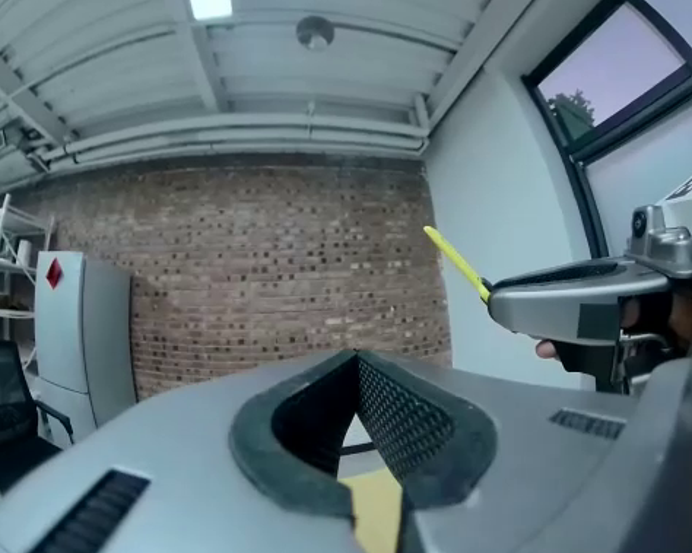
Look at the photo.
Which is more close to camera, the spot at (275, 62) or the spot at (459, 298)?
spot at (275, 62)
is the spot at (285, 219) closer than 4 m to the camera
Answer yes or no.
Yes
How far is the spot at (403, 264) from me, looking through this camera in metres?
1.79
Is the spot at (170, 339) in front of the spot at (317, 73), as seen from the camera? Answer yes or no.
No
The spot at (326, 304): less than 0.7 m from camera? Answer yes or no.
No
